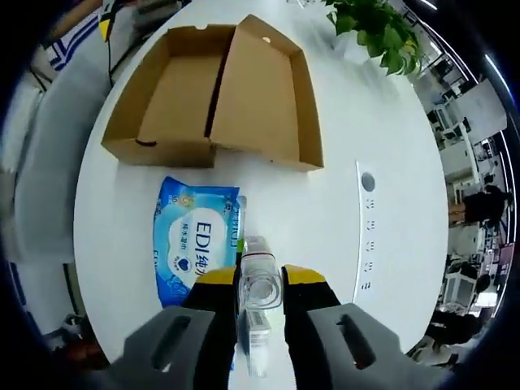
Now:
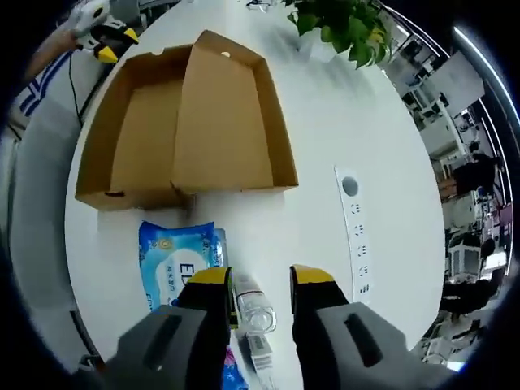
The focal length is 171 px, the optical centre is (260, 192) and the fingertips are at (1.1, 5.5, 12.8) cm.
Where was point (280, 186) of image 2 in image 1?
[306, 163]
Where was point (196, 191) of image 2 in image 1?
[228, 152]
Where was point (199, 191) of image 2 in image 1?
[231, 153]
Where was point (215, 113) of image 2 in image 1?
[254, 88]
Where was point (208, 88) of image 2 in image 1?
[249, 65]
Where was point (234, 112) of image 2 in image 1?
[271, 91]
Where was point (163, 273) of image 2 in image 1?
[177, 230]
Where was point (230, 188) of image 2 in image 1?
[261, 153]
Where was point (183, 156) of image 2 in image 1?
[223, 116]
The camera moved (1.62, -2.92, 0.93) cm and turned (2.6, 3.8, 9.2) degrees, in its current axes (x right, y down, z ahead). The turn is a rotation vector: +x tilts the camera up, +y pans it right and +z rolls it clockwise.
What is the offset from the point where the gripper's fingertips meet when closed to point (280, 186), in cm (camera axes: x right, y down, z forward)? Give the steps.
In image 1: (306, 163)
Lens distortion: small
With the camera's turn undone = (306, 163) rotated by (-2.6, -3.8, -9.2) degrees = (289, 165)
Disparity in y = 165 − 186 = -21 px
Pixels from centre = 165 − 192 = -27 px
Depth = (focal length × move down − pixels from centre × move ahead) ÷ disparity = (171 × (-2.92) − (-27) × 0.93) ÷ (-21) = (-499.32 − (-25.11)) ÷ (-21) = -474.21 ÷ (-21) = 22.6 cm
Right of the camera = (x − centre x) × depth ÷ focal length = (280 − 260) × 22.6 ÷ 171 = 2.6 cm
Down from the camera = (y − centre y) × depth ÷ focal length = (186 − 192) × 22.6 ÷ 171 = -0.8 cm
Offset = (right, down, depth) − fingertips = (2.6, -0.8, 22.6) − (1.1, 5.5, 12.8) = (1.5, -6.3, 9.8) cm
Between the fingers? no
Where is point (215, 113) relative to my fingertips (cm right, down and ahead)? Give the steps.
In image 1: (254, 88)
Lens distortion: too large to triangulate
Estimated depth ≈ 21.6 cm
Right of the camera ≈ -6.3 cm
Down from the camera ≈ -11.0 cm
Offset = (right, down, depth) − fingertips = (-6.3, -11.0, 21.6) − (1.1, 5.5, 12.8) = (-7.4, -16.5, 8.8) cm
Between the fingers? no
